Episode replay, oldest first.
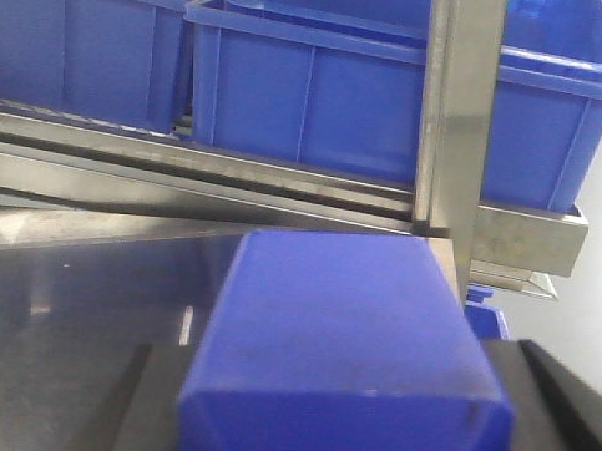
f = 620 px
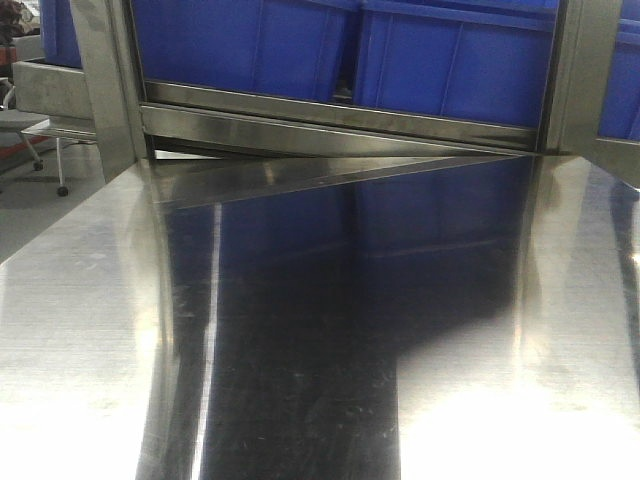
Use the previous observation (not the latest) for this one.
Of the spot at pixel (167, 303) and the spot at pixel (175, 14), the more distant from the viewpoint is the spot at pixel (175, 14).
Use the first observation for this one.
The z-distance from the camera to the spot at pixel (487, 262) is 69.6 cm.
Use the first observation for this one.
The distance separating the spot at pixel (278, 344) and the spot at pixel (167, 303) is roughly 44.2 cm.
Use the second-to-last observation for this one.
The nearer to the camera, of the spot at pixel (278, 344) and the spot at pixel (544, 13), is the spot at pixel (278, 344).
